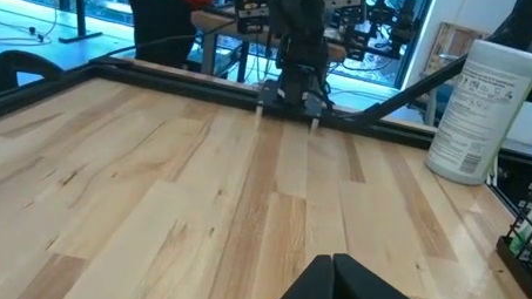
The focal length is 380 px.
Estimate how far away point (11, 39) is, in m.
3.455
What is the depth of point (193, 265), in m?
0.329
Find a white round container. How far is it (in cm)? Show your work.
Position in the image: (500, 73)
Opposite edges: (447, 177), (511, 48)
Apparent size = sqrt((511 - 447)^2 + (177 - 48)^2) = 144 px
Real size: about 20.9 cm
Distance = focal length * real size / apparent size = 380 * 20.9 / 144 = 55.2 cm
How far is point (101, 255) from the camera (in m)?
0.315
